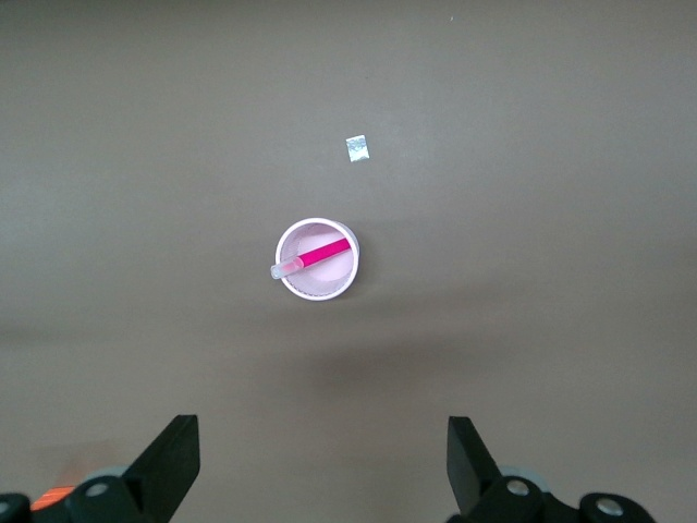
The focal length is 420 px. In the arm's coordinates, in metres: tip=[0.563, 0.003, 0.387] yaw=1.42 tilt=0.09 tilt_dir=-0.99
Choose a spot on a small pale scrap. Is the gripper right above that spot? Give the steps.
Small pale scrap: at (356, 144)
Spot straight below the gripper: (364, 269)
Gap right in the picture ~ -0.007 m
Gap up in the picture ~ 0.158 m
Picture right, in the arm's axes = (cos(yaw), sin(yaw)) = (cos(1.42), sin(1.42)) = (0.150, 0.989)
Picture up, in the arm's axes = (-sin(yaw), cos(yaw)) = (-0.989, 0.150)
Move = gap right * picture right + gap up * picture up = -0.007 * (0.150, 0.989) + 0.158 * (-0.989, 0.150) = (-0.157, 0.017) m
Target = tip + move = (0.563, 0.003) + (-0.157, 0.017) = (0.406, 0.020) m
Distance to move = sqrt((-0.157)**2 + 0.017**2) = 0.158 m
Lined up (within 0.02 m)? 0.158 >= 0.02, so no
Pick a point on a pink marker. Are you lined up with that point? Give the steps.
Pink marker: at (291, 266)
Spot straight below the gripper: (364, 269)
Gap right in the picture ~ -0.082 m
Gap up in the picture ~ 0.015 m
Picture right, in the arm's axes = (cos(yaw), sin(yaw)) = (cos(1.42), sin(1.42)) = (0.150, 0.989)
Picture up, in the arm's axes = (-sin(yaw), cos(yaw)) = (-0.989, 0.150)
Move = gap right * picture right + gap up * picture up = -0.082 * (0.150, 0.989) + 0.015 * (-0.989, 0.150) = (-0.027, -0.079) m
Target = tip + move = (0.563, 0.003) + (-0.027, -0.079) = (0.536, -0.076) m
Distance to move = sqrt((-0.027)**2 + (-0.079)**2) = 0.083 m
Lined up (within 0.02 m)? 0.083 >= 0.02, so no
